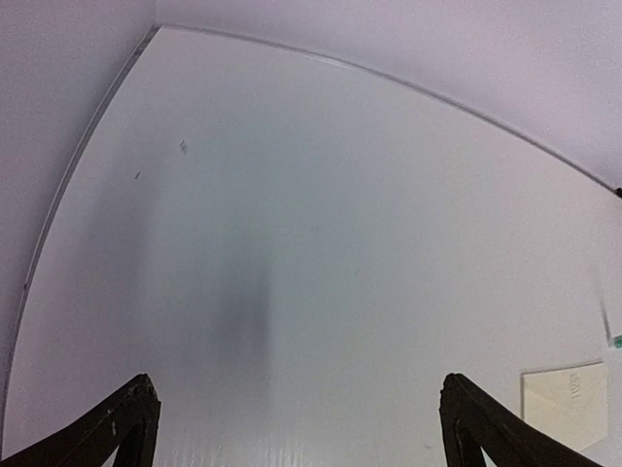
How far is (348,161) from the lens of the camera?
0.35 metres

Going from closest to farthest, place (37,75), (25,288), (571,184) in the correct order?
1. (37,75)
2. (25,288)
3. (571,184)

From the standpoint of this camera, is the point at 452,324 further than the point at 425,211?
No

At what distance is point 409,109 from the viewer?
437mm

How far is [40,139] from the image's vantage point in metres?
0.20

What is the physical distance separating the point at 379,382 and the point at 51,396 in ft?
0.83

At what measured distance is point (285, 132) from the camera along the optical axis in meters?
0.34

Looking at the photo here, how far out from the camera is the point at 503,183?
428 mm

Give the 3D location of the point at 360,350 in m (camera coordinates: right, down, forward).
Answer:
(0.047, 0.099, 0.254)

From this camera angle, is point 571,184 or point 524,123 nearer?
point 524,123

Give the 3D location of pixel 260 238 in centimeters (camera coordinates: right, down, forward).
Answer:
(-3.4, 0.9, 27.6)

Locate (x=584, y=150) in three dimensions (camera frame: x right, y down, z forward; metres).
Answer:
(0.621, -0.171, 0.530)

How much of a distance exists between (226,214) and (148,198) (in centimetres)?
7.1

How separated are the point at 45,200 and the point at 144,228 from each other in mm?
95

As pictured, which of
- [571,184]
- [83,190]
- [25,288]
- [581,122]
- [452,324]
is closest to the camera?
[25,288]

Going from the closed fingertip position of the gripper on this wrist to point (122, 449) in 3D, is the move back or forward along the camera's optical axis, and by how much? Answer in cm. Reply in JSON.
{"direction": "back", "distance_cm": 1.9}

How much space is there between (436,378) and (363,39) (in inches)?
16.25

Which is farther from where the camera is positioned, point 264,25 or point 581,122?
point 581,122

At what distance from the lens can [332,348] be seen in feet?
0.81

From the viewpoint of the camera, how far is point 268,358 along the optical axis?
232mm

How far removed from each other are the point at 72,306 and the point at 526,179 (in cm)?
61.8

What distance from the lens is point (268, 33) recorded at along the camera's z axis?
38.8 cm

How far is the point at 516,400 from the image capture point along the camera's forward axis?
268 mm

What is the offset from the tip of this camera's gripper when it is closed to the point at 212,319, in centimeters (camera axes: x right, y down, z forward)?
(-6.6, 1.5, 14.1)

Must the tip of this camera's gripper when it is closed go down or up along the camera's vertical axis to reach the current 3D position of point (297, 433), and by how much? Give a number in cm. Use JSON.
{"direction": "down", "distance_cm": 9.6}

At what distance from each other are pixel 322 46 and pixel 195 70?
0.17m

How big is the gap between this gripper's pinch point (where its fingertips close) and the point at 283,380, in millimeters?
147
